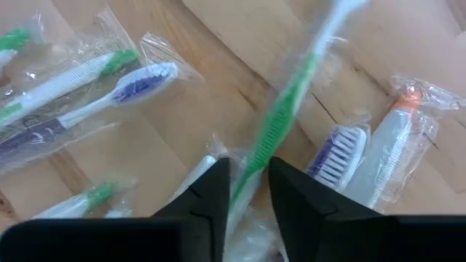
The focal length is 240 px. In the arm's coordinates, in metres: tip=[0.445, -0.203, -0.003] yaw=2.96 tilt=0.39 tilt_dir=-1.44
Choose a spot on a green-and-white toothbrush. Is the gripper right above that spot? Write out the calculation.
Green-and-white toothbrush: at (280, 119)
Going straight down, the gripper lands at: (254, 170)
Offset right in the image ≈ 0.011 m
Offset up in the image ≈ 0.022 m
Image right, in the arm's axes = (cos(yaw), sin(yaw)) = (cos(2.96), sin(2.96)) = (-0.984, 0.181)
Image up, in the arm's axes = (-sin(yaw), cos(yaw)) = (-0.181, -0.984)
Move = offset right × image right + offset up × image up = 0.011 × (-0.984, 0.181) + 0.022 × (-0.181, -0.984) = (-0.015, -0.020) m
Target = tip + move = (0.445, -0.203) + (-0.015, -0.020) = (0.430, -0.223) m
Length of the move = √((-0.015)² + (-0.020)²) = 0.025 m
Lined up (within 0.02 m)? 0.025 ≥ 0.02, so no
